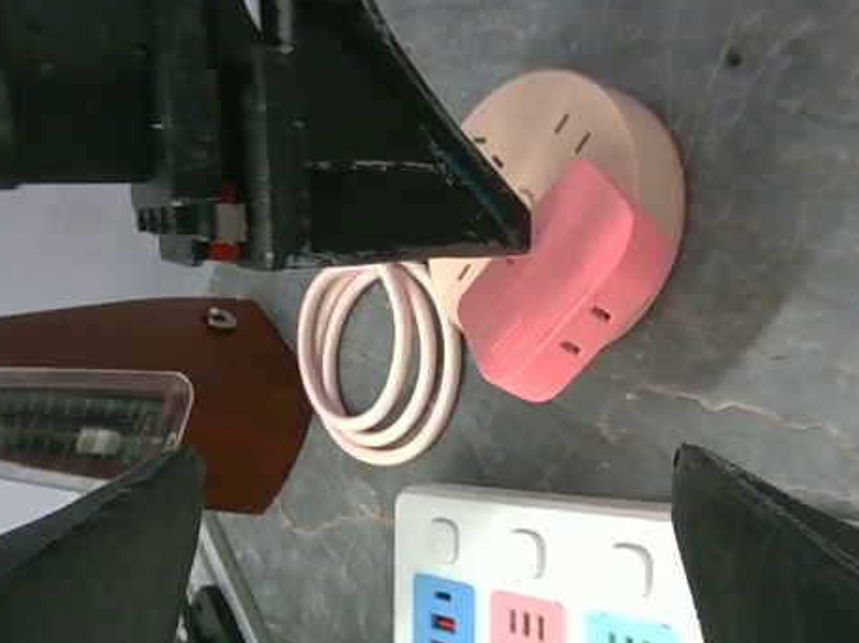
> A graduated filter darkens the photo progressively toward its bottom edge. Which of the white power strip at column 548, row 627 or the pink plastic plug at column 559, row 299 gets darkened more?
The white power strip
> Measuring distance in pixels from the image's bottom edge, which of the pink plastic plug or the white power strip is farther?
The pink plastic plug
